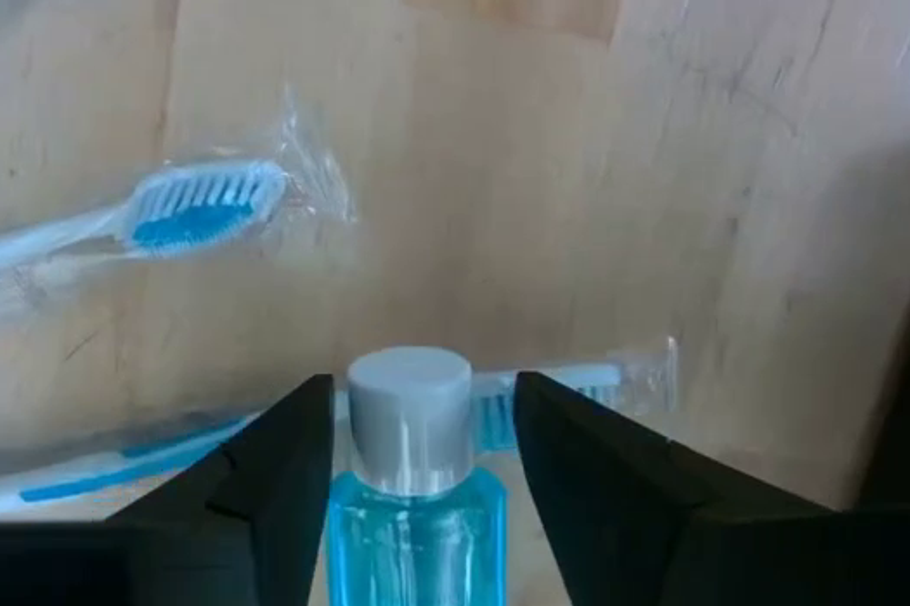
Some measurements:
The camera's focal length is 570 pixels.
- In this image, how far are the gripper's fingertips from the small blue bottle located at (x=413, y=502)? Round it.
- Looks like 2cm.
